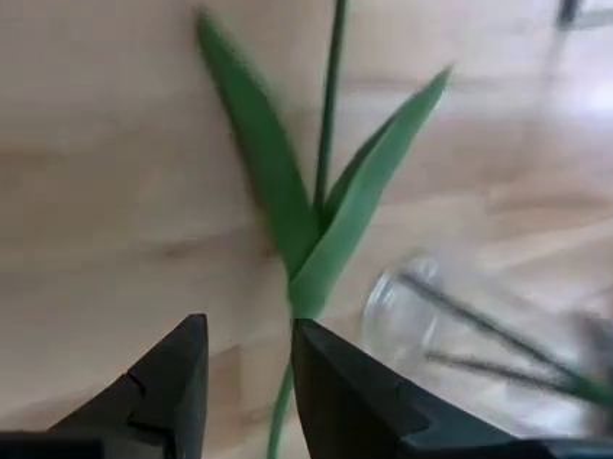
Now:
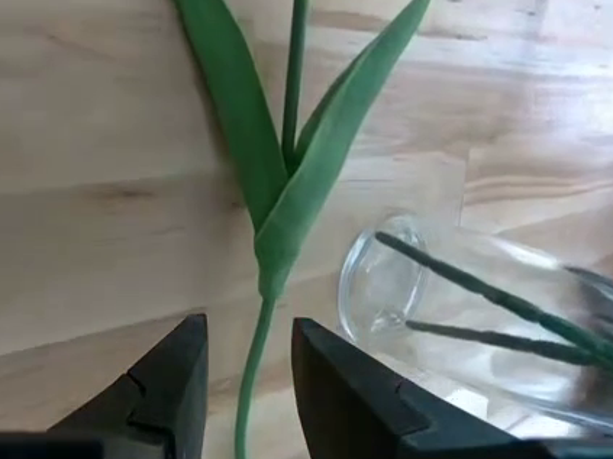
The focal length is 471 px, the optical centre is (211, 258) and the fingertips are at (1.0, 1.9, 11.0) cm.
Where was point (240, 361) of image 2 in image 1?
[272, 392]
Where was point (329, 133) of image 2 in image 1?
[356, 199]
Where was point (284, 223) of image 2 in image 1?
[316, 273]
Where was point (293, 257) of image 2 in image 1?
[323, 300]
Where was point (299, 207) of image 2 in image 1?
[329, 259]
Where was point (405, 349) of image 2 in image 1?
[424, 377]
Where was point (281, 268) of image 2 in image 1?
[311, 312]
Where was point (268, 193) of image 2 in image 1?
[302, 247]
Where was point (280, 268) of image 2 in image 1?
[310, 313]
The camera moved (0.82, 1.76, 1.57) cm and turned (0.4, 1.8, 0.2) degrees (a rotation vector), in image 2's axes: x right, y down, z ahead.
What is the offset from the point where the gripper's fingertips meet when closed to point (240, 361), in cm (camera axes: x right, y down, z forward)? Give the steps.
In image 1: (272, 392)
Lens distortion: small
Without the rotation = (272, 392) rotated by (-0.4, -1.8, -0.2) degrees = (258, 395)
Disparity in y = 395 − 361 = 34 px
Pixels from centre = 395 − 258 = 137 px
Depth = (focal length × move down − pixels from centre × move ahead) / disparity = (471 × 1.76 − 137 × 1.57) / 34 = (828.96 − 215.09) / 34 = 613.87 / 34 = 18.1 cm
Right of the camera = (x − centre x) × depth / focal length = (240 − 211) × 18.1 / 471 = 1.1 cm
Down from the camera = (y − centre y) × depth / focal length = (361 − 258) × 18.1 / 471 = 4.0 cm
From the fingertips = (right, down, depth) − fingertips = (1.1, 4.0, 18.1) − (1.0, 1.9, 11.0) = (0.1, 2.1, 7.1) cm
Would the fingertips close on that exact spot? no
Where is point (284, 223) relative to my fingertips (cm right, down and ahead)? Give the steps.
In image 1: (316, 273)
Lens distortion: small
Without the rotation = (316, 273) rotated by (-0.4, -1.8, -0.2) degrees = (301, 276)
Disparity in y = 276 − 223 = 53 px
Pixels from centre = 276 − 258 = 18 px
Depth = (focal length × move down − pixels from centre × move ahead) / disparity = (471 × 1.76 − 18 × 1.57) / 53 = (828.96 − 28.26) / 53 = 800.7 / 53 = 15.1 cm
Right of the camera = (x − centre x) × depth / focal length = (284 − 211) × 15.1 / 471 = 2.3 cm
Down from the camera = (y − centre y) × depth / focal length = (223 − 258) × 15.1 / 471 = -1.1 cm
From the fingertips = (right, down, depth) − fingertips = (2.3, -1.1, 15.1) − (1.0, 1.9, 11.0) = (1.3, -3.0, 4.1) cm
Would the fingertips close on that exact spot? no
